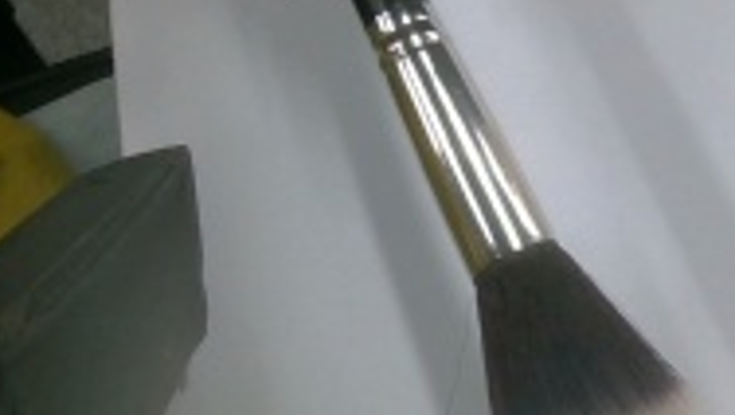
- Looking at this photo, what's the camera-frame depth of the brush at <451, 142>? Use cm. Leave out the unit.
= 12.5
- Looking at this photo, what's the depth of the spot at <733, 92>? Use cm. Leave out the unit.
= 19.4
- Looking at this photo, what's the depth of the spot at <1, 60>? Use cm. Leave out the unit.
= 50.6
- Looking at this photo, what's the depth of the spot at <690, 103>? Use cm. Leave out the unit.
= 19.6
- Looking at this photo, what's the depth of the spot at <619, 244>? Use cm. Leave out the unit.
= 19.0
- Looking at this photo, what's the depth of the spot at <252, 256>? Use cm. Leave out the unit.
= 21.5
